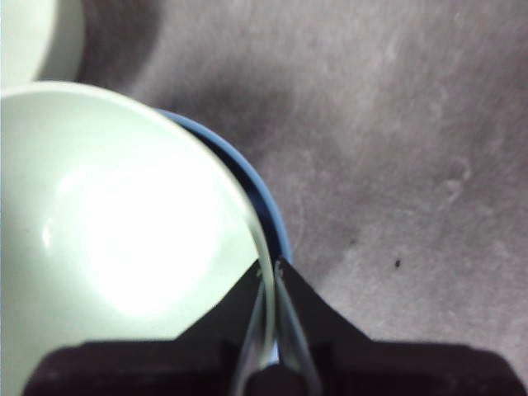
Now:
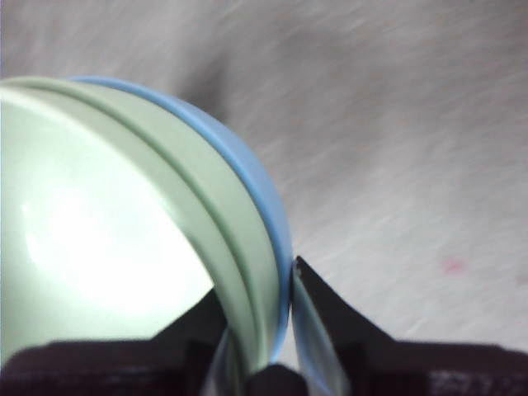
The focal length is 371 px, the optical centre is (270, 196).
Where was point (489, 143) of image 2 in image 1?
out of view
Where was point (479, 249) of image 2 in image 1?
out of view
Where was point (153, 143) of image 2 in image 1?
moved
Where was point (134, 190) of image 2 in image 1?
out of view
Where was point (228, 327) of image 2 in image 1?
on the gripper
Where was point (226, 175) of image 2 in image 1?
moved
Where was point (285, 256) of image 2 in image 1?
moved
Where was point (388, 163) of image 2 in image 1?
out of view
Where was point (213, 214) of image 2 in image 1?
moved
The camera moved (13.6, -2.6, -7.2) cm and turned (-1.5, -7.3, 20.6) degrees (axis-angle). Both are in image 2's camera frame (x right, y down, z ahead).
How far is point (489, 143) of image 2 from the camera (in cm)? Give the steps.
Match in image 1: out of view, so can't triangulate
Estimated depth ≈ 20.6 cm
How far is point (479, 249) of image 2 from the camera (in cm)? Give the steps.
Match in image 1: out of view, so can't triangulate
Estimated depth ≈ 21.1 cm
